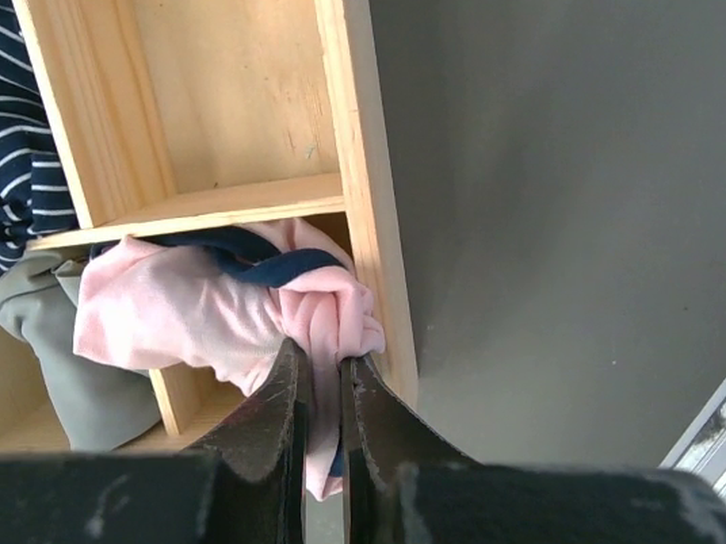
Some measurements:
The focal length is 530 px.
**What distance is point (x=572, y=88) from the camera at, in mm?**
164 millimetres or so.

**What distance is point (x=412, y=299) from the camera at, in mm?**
192 millimetres or so.

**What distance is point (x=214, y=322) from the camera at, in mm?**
139 millimetres or so.

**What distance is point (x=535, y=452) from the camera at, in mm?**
206 millimetres or so.

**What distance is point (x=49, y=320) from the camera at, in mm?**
165 millimetres or so.

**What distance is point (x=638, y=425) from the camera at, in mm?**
196 millimetres or so.

